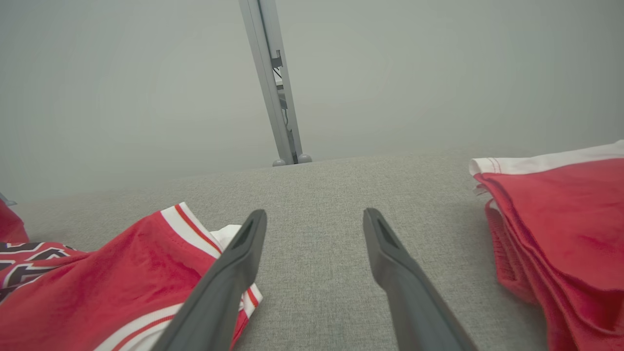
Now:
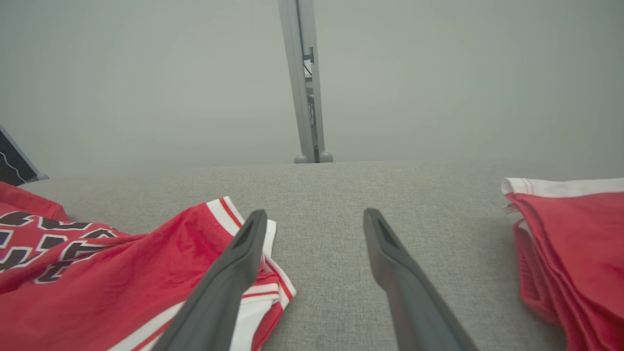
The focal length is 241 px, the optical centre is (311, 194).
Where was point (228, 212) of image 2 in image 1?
[185, 219]
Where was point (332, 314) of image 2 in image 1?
[303, 317]
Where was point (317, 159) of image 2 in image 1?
[295, 162]
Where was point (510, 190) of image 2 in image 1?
[477, 171]
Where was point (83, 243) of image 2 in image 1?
[29, 267]
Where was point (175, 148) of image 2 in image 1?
[149, 163]
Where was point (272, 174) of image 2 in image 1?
[244, 179]
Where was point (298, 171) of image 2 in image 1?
[270, 174]
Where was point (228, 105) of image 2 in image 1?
[199, 114]
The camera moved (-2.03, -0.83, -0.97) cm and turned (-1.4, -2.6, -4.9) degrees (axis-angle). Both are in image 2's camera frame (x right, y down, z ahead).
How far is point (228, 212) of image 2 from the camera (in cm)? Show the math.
Same point in image 1: (185, 219)
Lens distortion: small
Corrected for the turn = (185, 219) rotated by (1.4, 2.6, 4.9) degrees = (197, 202)
Shift in x = 197 - 228 = -31 px
Pixels from centre = 197 - 311 = -114 px
Depth = (focal length · move right - pixels from centre · move ahead) / shift = (241 · (-2.03) - (-114) · (-0.97)) / (-31) = (-489.23 - 110.58) / (-31) = -599.81 / (-31) = 19.3 cm
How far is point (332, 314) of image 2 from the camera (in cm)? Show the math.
Same point in image 1: (303, 317)
Lens distortion: small
Corrected for the turn = (303, 317) rotated by (1.4, 2.6, 4.9) degrees = (304, 309)
Shift in x = 304 - 332 = -28 px
Pixels from centre = 304 - 311 = -7 px
Depth = (focal length · move right - pixels from centre · move ahead) / shift = (241 · (-2.03) - (-7) · (-0.97)) / (-28) = (-489.23 - 6.79) / (-28) = -496.02 / (-28) = 17.7 cm
